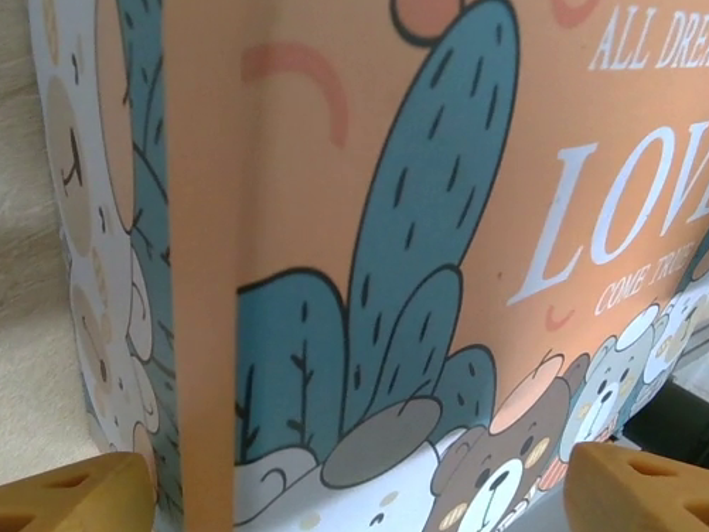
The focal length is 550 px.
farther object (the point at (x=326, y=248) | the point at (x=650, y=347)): the point at (x=650, y=347)
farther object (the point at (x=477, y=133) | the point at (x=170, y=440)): the point at (x=170, y=440)
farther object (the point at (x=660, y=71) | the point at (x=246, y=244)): the point at (x=660, y=71)
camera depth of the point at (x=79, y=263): 3.8 inches
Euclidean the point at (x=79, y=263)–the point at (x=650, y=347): 5.7 inches
